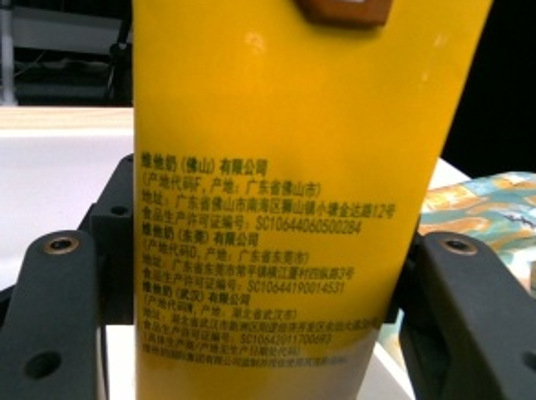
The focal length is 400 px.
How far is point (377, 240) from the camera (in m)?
0.070
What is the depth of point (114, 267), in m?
0.082
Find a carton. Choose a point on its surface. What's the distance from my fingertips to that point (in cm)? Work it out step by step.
Where the fingertips would meet: at (247, 188), depth ~ 11.2 cm
Carton: at (282, 189), depth ~ 6.5 cm
Forward = object depth - fingertip depth = 6.5 - 11.2 = -4.7 cm
Right of the fingertips ~ 0.2 cm
Down from the fingertips ~ -0.1 cm
Total distance = sqrt(forward**2 + right**2 + down**2) = sqrt((-4.7)**2 + 0.2**2 + (-0.1)**2) = 4.7 cm
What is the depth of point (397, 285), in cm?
8.1
